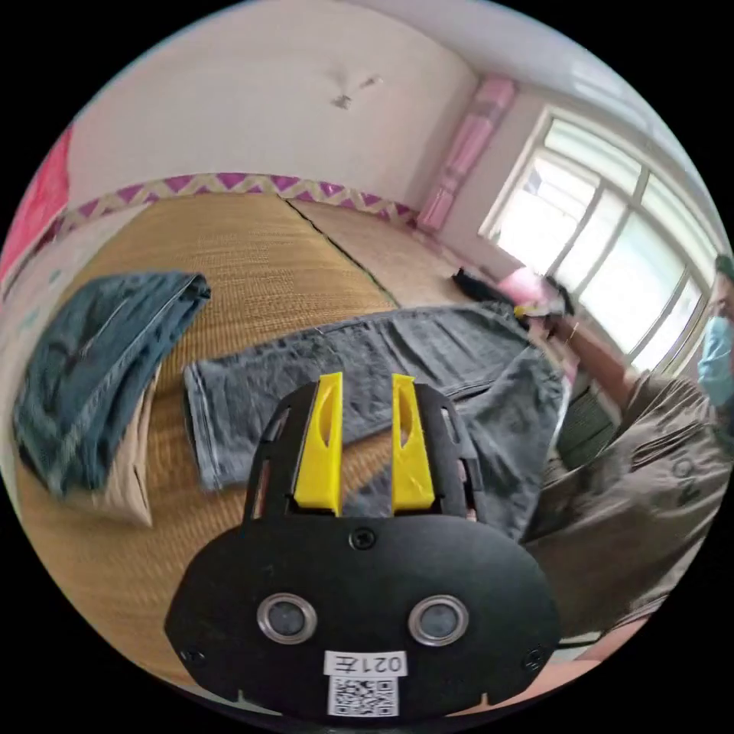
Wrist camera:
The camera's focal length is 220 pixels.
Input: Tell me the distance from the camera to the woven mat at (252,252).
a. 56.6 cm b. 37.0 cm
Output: a
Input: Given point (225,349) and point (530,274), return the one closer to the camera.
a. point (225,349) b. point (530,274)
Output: a
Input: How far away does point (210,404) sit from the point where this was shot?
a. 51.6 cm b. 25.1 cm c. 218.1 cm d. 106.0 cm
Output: b
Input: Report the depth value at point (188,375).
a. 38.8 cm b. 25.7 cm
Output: b
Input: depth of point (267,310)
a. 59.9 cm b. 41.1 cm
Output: b
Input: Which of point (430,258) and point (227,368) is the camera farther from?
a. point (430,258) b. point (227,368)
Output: a
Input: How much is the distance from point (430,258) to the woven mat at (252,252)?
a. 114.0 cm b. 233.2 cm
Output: a
